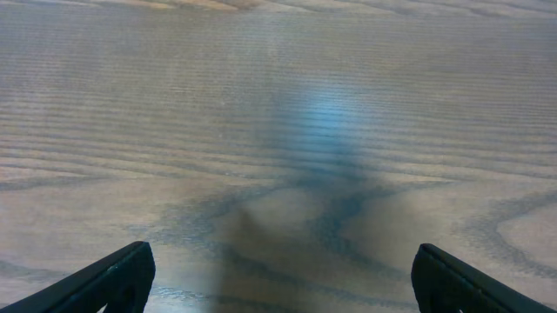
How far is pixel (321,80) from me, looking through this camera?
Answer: 24.3 cm.
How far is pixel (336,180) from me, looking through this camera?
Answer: 20.5 cm.
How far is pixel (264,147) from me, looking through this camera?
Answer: 21.4 cm.
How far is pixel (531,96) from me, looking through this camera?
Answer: 24.2 cm.
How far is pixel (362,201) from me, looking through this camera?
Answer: 19.9 cm.
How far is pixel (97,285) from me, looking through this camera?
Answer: 6.9 cm.
